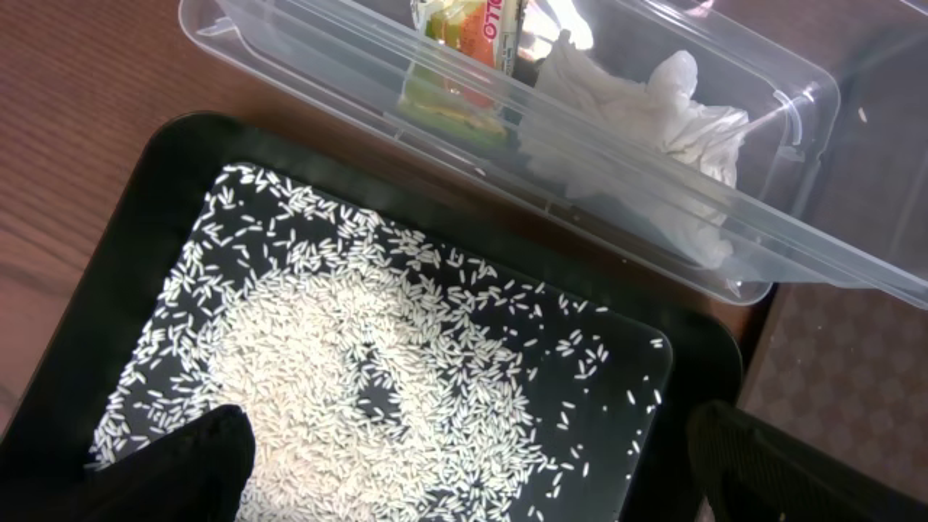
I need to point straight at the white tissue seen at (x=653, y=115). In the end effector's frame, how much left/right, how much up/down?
right by 8.5 centimetres, up by 3.8 centimetres

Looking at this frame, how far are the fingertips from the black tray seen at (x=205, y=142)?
about 18.5 centimetres

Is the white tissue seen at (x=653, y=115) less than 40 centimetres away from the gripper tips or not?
yes

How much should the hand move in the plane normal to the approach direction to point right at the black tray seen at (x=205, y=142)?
left by 11.7 centimetres, up by 2.8 centimetres

